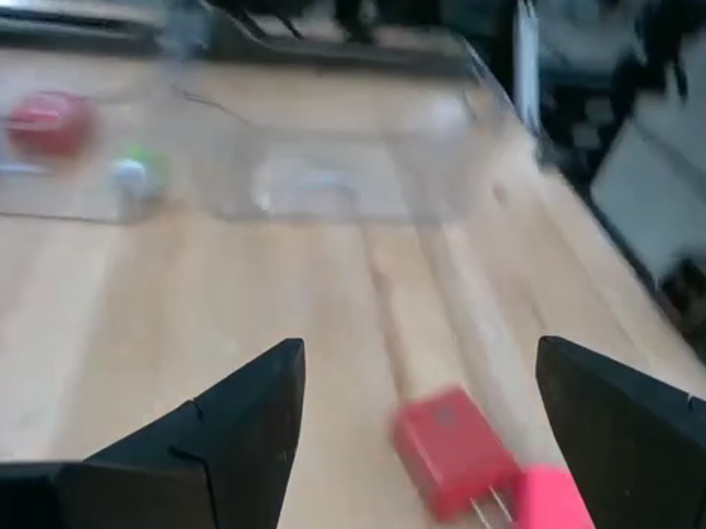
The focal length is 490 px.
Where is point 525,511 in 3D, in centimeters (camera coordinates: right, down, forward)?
(8.5, 12.2, 23.3)

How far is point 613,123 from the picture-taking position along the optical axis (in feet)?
2.38

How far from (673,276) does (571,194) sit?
5.61 inches

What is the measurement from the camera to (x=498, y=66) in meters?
0.65

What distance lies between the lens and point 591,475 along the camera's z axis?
0.08m

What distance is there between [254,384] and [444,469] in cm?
18.9

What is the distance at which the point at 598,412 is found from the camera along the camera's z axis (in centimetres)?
8.0

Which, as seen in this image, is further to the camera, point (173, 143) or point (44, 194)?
point (173, 143)

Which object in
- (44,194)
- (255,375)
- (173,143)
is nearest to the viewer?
(255,375)

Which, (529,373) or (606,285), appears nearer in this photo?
(529,373)

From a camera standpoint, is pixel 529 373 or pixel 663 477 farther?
pixel 529 373

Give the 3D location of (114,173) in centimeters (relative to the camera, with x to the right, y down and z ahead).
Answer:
(-18.2, -7.0, 37.8)

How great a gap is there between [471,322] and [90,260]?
275 mm

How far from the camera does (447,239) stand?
0.41 m

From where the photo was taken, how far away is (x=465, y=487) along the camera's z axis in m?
0.24

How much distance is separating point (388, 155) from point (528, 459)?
266mm

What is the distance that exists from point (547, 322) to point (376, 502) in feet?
0.62

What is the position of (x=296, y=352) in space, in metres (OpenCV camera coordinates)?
(-0.011, 0.018, 0.098)

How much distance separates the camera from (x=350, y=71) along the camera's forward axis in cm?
63.3

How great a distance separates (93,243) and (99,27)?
0.39 meters

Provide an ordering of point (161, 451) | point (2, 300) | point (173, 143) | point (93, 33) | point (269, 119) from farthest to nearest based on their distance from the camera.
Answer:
1. point (93, 33)
2. point (269, 119)
3. point (173, 143)
4. point (2, 300)
5. point (161, 451)

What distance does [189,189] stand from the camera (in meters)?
0.42

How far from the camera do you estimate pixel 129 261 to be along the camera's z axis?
0.35 m
